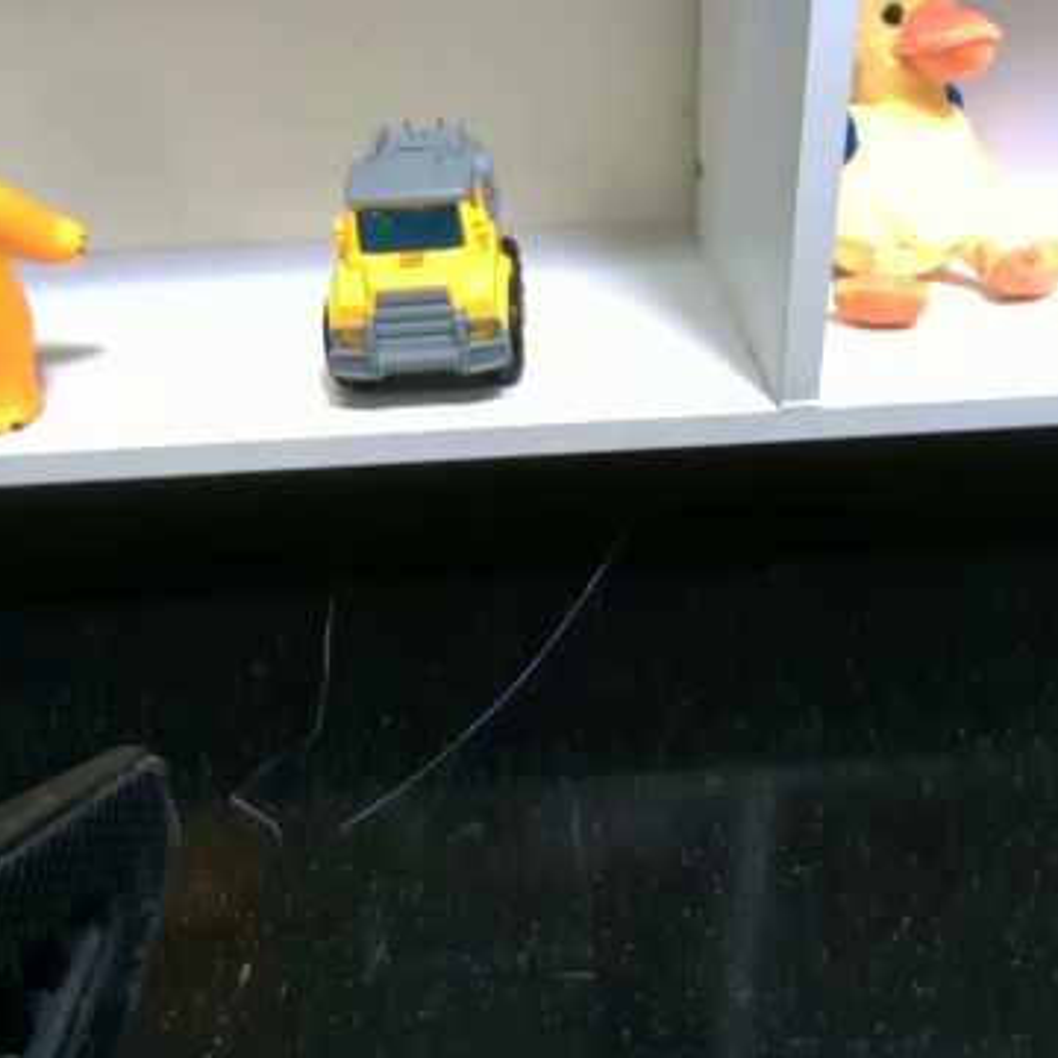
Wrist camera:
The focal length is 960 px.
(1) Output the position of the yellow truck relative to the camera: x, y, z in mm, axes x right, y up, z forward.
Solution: (-42, 77, 285)
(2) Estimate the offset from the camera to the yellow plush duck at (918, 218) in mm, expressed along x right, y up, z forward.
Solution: (133, 118, 359)
